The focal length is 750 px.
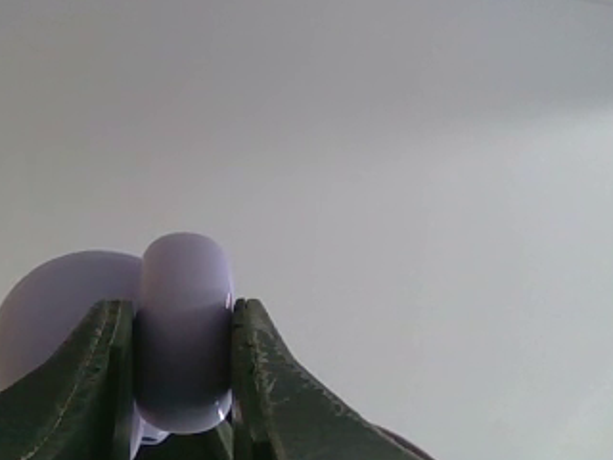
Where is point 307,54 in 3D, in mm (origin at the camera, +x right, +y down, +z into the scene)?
(0, -195, 823)

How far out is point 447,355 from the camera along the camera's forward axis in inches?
35.24

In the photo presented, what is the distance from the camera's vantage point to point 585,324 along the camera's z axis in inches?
38.19

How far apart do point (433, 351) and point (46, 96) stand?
51.6 centimetres

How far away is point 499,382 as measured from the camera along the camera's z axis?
0.924m

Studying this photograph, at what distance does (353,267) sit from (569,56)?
383 mm

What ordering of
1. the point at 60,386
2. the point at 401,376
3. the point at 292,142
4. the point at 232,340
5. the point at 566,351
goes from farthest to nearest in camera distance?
the point at 566,351, the point at 401,376, the point at 292,142, the point at 232,340, the point at 60,386

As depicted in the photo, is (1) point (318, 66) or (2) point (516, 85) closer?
(1) point (318, 66)

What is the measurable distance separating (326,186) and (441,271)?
0.173 meters

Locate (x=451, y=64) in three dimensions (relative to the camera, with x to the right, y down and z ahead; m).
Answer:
(0.167, -0.194, 0.885)

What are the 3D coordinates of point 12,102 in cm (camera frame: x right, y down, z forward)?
(-29.3, -12.7, 71.1)

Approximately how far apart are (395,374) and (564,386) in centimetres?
23.5

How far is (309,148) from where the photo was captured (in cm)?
82.5

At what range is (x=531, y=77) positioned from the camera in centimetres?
92.4

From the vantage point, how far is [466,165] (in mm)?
897

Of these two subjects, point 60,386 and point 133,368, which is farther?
point 133,368

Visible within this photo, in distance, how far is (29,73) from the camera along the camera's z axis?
0.717 metres

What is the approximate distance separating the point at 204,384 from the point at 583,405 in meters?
0.927

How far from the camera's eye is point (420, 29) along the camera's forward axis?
2.857ft

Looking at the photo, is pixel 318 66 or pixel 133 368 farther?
pixel 318 66

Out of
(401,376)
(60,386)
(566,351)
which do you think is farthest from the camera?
(566,351)

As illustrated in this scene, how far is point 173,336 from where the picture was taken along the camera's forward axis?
0.139 m

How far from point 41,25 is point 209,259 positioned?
0.658 metres
